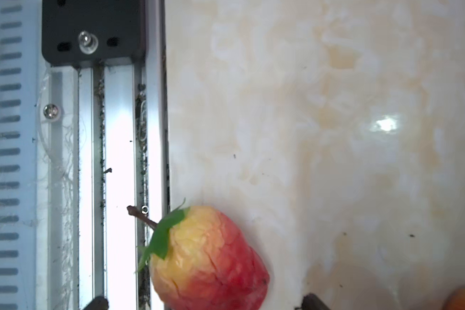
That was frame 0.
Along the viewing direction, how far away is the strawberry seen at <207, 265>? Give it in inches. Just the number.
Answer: 4.3
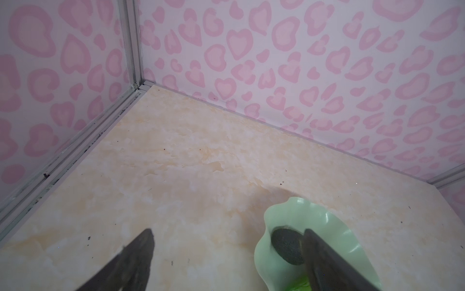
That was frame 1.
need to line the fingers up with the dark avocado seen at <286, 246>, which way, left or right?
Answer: right
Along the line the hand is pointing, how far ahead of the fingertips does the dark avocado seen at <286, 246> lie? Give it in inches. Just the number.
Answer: 4.7
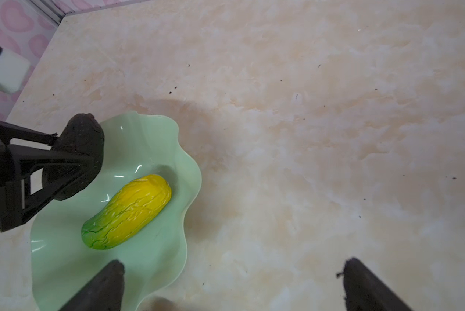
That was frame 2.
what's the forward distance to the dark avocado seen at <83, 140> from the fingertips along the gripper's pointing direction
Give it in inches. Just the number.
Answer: 7.0
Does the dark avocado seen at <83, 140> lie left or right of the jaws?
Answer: left
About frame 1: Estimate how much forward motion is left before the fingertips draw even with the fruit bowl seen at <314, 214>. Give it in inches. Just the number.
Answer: 7.0
